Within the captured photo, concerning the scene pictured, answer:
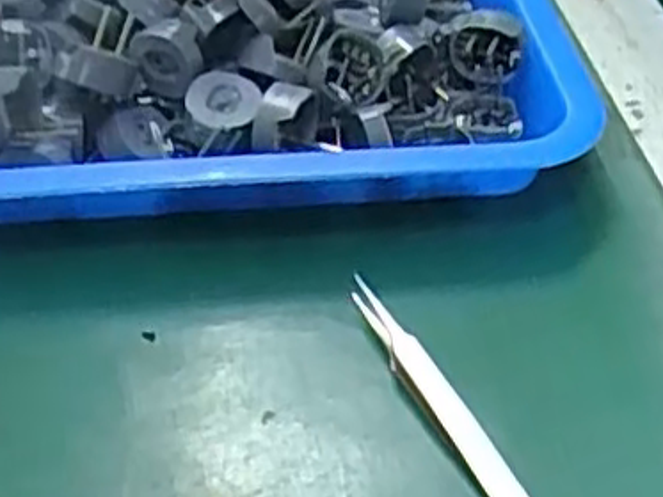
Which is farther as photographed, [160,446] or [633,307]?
[633,307]

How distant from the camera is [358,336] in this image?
0.35 meters

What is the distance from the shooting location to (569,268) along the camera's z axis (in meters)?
0.37

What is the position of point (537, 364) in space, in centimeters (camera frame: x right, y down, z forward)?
(6.3, 3.5, 34.2)

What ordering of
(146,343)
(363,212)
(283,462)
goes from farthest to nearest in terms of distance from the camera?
(363,212)
(146,343)
(283,462)

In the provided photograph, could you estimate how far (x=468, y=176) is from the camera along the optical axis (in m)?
0.38

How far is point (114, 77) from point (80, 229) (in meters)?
0.06

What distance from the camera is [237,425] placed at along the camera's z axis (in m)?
0.32

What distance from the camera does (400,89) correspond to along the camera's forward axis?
0.42m

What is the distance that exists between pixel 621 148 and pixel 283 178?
0.14 m

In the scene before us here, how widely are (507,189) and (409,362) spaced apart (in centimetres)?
10.5

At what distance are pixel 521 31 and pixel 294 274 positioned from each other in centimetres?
13.9

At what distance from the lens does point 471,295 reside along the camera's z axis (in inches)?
14.49

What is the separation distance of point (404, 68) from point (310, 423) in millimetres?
151

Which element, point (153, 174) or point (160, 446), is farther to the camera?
point (153, 174)

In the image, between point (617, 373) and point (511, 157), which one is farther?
point (511, 157)

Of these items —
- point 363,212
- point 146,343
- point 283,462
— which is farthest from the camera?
point 363,212

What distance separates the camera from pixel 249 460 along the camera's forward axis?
1.027 ft

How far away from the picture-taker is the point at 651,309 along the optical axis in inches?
13.99

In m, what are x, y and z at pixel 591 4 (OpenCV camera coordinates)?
(0.124, -0.116, 0.527)

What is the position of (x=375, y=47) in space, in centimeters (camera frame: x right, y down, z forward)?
(1.6, -7.3, 40.5)

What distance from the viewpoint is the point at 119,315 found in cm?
36.1

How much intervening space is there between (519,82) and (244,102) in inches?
4.42
